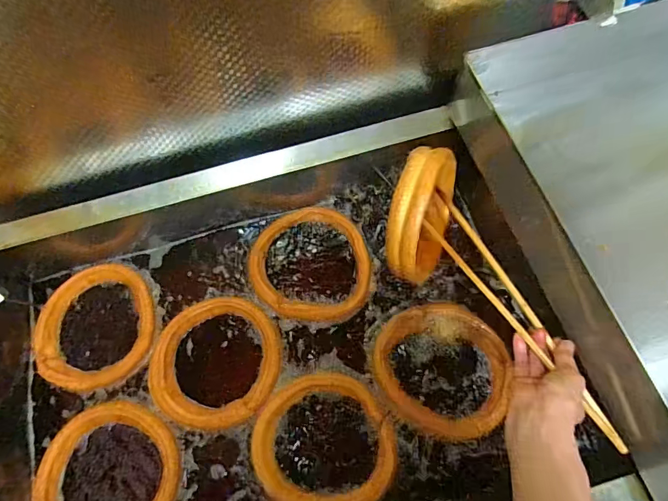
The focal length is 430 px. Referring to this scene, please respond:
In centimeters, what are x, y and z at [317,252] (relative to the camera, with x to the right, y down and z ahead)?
(-2.8, 0.3, 69.8)

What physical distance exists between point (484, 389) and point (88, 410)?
567mm

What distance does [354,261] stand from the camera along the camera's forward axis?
68.7 cm

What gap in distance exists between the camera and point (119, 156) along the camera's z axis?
61.8cm

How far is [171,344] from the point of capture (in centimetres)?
62.6

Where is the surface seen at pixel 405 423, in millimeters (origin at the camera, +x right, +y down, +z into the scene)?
(97, 237, 591)

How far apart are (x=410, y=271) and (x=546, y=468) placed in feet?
0.921

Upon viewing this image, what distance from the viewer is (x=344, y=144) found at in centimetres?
67.9

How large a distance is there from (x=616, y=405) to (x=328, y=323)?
0.366 meters

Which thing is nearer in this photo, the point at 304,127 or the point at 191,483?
the point at 191,483

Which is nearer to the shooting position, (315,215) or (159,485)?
(159,485)

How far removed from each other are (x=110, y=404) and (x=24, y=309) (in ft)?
0.705

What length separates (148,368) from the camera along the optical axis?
0.608 metres

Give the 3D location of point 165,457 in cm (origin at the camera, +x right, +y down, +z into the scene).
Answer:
(-23.1, 28.2, 56.9)

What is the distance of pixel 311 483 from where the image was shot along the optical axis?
568 millimetres

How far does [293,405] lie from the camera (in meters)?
0.603

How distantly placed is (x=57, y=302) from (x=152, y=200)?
8.86 inches

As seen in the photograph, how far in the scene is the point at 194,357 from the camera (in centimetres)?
62.8

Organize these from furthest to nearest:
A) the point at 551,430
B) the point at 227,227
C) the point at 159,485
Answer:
the point at 227,227, the point at 159,485, the point at 551,430

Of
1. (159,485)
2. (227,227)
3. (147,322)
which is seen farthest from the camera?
(227,227)

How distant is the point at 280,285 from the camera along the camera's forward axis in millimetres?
676

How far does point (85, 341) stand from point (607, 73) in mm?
1024

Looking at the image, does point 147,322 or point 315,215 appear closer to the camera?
point 147,322
